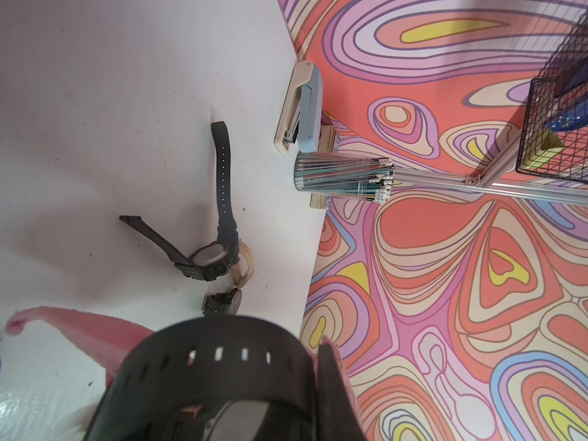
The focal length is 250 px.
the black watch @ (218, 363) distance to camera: 7 cm.
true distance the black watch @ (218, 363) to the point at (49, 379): 19 cm.
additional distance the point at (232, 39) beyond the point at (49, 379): 11 cm.
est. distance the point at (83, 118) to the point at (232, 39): 19 cm.
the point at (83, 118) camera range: 17 cm.
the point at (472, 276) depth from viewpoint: 68 cm.
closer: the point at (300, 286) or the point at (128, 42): The point at (128, 42).
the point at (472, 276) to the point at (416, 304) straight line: 17 cm.
